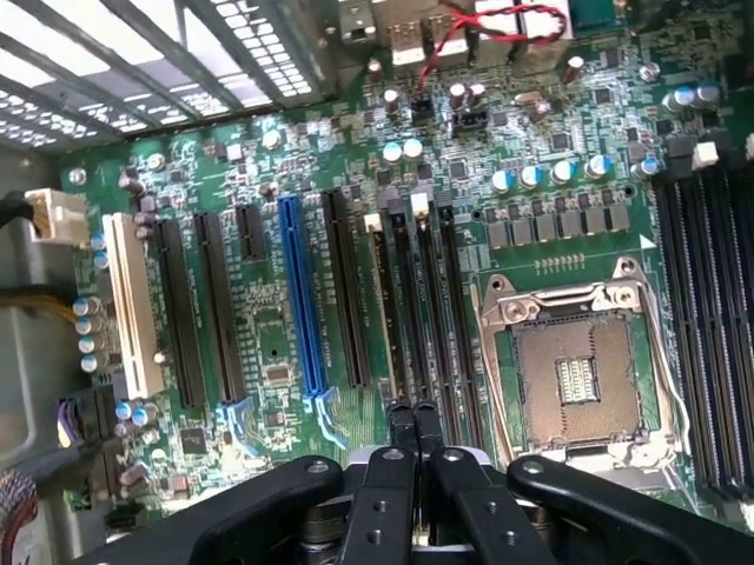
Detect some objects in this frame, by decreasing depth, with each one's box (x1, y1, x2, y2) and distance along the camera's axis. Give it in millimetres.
- green motherboard: [60, 8, 754, 517]; 208 mm
- white power connector: [25, 188, 90, 247]; 206 mm

